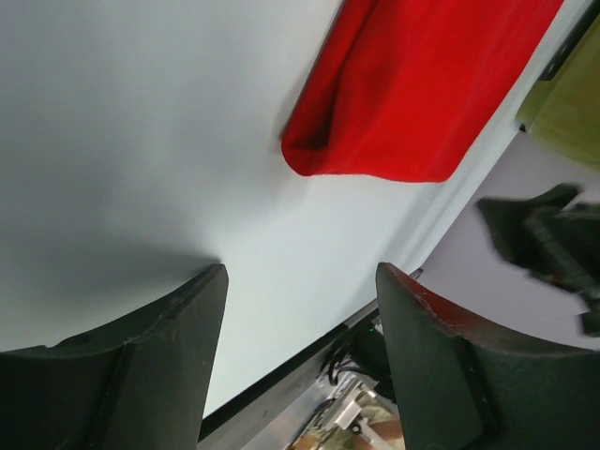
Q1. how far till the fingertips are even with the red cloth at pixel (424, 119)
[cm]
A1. 8.4 cm

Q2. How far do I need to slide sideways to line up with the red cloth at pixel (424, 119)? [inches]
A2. Right by 2.6 in

